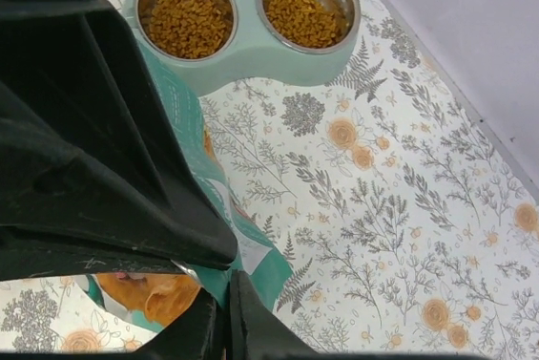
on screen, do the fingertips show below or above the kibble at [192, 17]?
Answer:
below
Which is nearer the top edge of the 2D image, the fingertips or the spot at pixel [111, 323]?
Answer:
the fingertips
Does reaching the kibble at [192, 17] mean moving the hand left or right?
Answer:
left
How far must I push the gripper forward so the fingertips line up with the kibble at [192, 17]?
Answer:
16.7 inches
